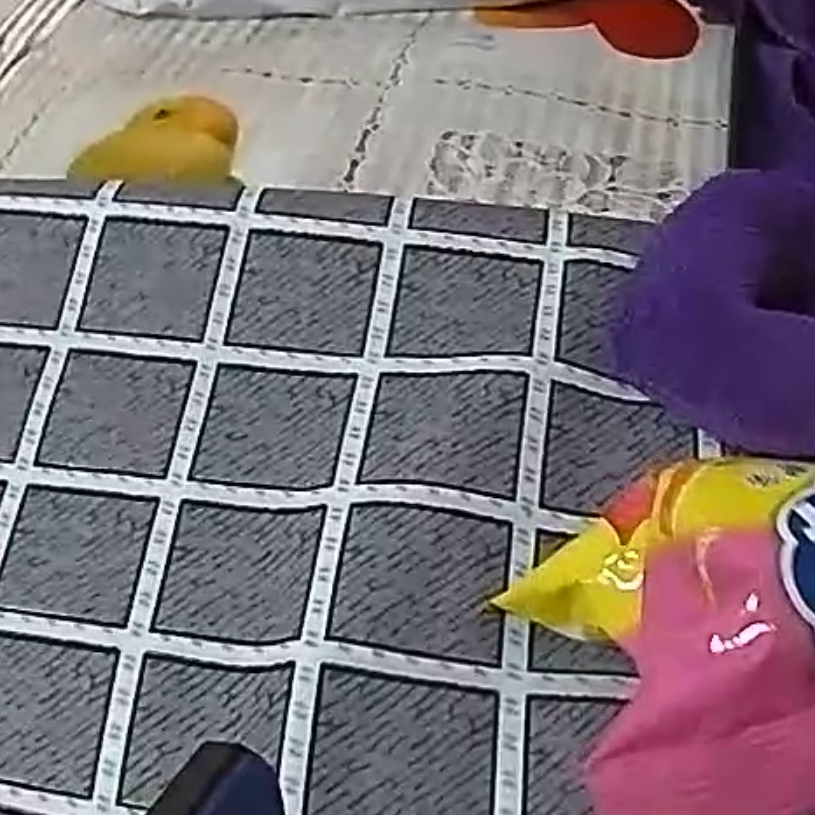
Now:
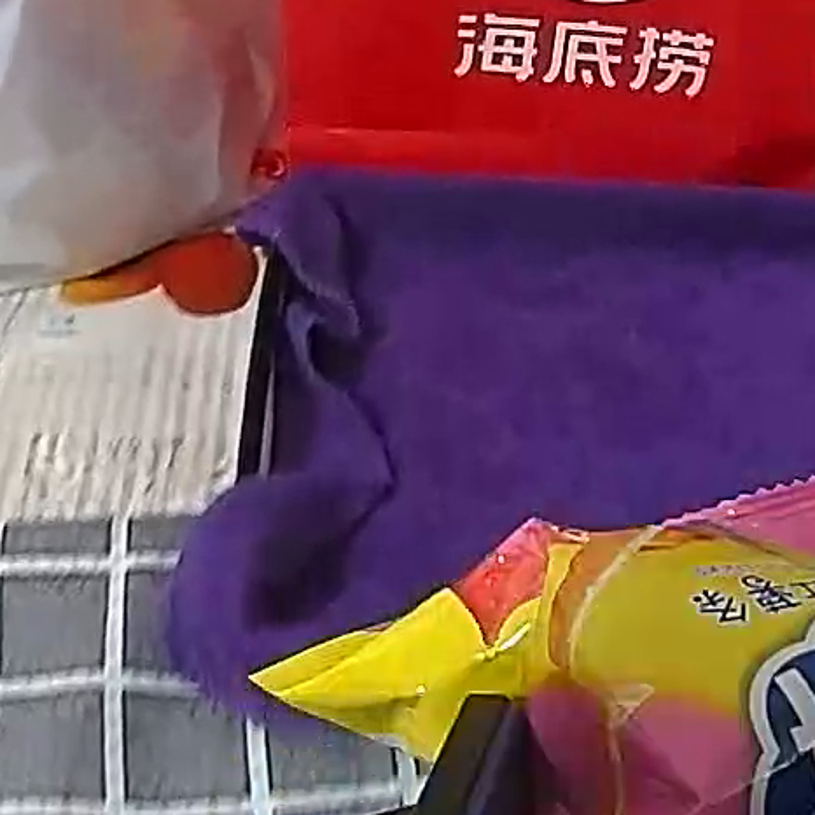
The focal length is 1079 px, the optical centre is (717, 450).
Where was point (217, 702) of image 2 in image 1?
[668, 411]
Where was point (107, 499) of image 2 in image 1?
[534, 199]
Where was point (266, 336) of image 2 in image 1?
[740, 66]
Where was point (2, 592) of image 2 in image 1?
[406, 262]
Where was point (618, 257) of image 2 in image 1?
out of view
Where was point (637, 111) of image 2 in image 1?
out of view
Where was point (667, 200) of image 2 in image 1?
out of view
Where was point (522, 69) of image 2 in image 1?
out of view
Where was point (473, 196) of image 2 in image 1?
out of view
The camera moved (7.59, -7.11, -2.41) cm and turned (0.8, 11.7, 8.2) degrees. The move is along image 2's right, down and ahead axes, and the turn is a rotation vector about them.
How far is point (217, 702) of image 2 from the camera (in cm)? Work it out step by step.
Same point in image 1: (668, 411)
Lens distortion: too large to triangulate
Depth ≈ 27.3 cm
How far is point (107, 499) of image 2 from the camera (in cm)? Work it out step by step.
Same point in image 1: (534, 199)
Lens distortion: too large to triangulate
Depth ≈ 31.0 cm
